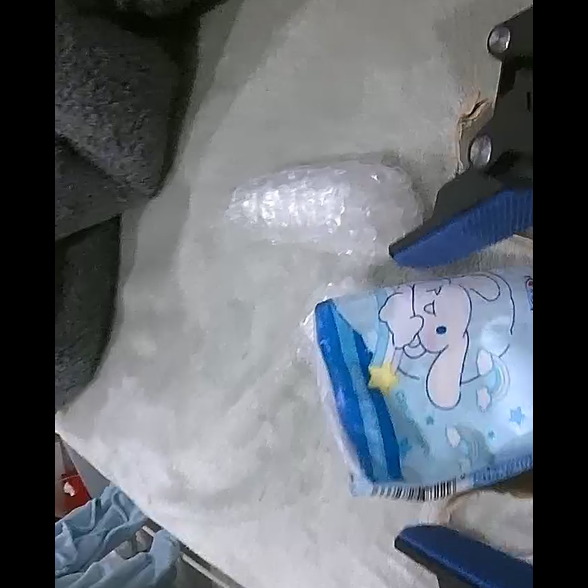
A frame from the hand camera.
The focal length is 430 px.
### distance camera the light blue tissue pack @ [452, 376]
4.3 inches.

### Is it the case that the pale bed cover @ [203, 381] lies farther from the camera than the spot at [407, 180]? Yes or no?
Yes.

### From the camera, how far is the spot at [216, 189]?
8.3 inches.

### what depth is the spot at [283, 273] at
7.3 inches.

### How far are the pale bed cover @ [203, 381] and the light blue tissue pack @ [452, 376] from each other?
6.0 inches.

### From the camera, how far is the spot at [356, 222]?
4.9 inches.

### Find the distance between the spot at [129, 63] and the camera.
7.3 inches.

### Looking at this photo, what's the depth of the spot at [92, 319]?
10.7 inches.

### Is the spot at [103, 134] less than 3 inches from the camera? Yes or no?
No.

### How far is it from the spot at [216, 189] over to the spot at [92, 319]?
5.3 inches.

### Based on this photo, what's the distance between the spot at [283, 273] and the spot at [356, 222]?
2.6 inches.

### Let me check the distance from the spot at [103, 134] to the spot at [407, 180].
6.2 inches.

